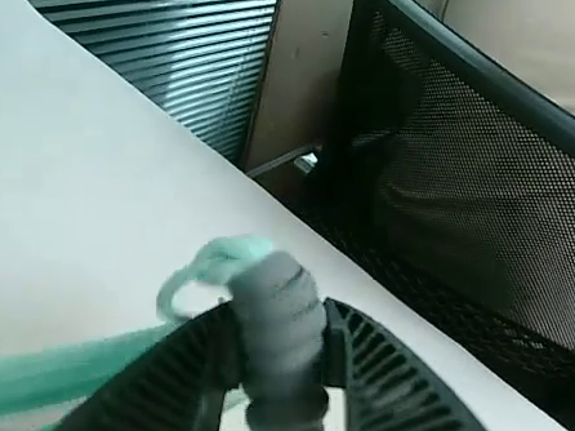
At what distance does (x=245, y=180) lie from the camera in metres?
0.642

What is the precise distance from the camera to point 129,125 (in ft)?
2.106

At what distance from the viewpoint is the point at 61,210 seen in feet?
1.679

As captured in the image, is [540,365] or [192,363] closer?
[192,363]

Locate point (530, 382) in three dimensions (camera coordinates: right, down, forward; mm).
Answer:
(290, 199, 687)

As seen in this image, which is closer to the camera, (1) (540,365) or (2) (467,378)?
(2) (467,378)

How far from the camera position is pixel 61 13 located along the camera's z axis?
882mm

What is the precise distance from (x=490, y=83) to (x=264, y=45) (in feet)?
2.460

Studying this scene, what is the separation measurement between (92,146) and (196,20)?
21.60 inches

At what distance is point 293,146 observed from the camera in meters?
1.406

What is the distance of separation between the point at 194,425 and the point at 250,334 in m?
0.029

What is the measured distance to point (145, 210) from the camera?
54.6 cm

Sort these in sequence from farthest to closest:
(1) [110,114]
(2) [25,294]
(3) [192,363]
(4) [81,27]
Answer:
(4) [81,27] > (1) [110,114] > (2) [25,294] > (3) [192,363]

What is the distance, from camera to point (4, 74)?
25.17 inches

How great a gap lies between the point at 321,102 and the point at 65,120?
864 mm

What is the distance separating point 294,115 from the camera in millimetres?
1341

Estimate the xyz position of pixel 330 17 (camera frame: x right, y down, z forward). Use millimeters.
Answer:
(93, -425, 1251)

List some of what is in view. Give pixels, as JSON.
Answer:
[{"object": "black mesh chair", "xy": [482, 220]}]
